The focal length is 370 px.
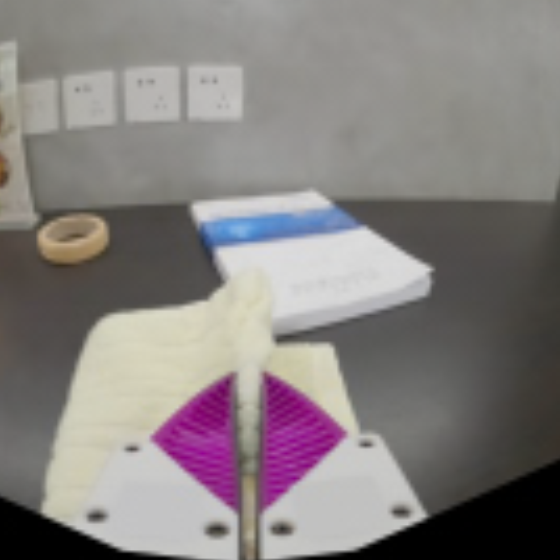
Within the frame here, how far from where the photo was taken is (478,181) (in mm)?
723

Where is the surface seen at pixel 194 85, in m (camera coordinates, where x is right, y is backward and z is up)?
(-0.130, -0.504, 0.303)

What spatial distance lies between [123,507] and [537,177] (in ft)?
3.46

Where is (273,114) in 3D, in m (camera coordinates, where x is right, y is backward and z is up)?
(-0.006, -0.561, 0.270)

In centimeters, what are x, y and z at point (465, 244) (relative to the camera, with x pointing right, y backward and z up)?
(29.9, -52.9, 4.7)

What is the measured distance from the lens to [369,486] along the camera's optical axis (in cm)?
8.1

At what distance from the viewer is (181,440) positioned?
0.10 meters

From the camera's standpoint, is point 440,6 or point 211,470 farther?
point 440,6

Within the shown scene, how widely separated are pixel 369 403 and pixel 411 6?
66.0 centimetres

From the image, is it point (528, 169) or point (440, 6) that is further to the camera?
point (528, 169)

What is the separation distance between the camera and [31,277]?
378 millimetres

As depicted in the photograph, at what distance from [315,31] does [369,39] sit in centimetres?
10.3

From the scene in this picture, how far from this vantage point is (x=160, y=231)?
50.6cm

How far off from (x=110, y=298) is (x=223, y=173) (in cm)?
31.8

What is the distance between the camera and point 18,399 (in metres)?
0.23

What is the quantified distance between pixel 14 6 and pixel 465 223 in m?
0.89

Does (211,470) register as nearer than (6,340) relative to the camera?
Yes

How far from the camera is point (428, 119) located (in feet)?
2.05

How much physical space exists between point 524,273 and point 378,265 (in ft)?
0.83

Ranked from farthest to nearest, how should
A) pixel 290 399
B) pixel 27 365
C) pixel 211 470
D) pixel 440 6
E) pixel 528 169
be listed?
pixel 528 169, pixel 440 6, pixel 27 365, pixel 290 399, pixel 211 470

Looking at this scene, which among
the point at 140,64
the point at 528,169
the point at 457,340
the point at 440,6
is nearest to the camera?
the point at 457,340

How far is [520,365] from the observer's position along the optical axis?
0.30m

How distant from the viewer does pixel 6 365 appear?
255 millimetres
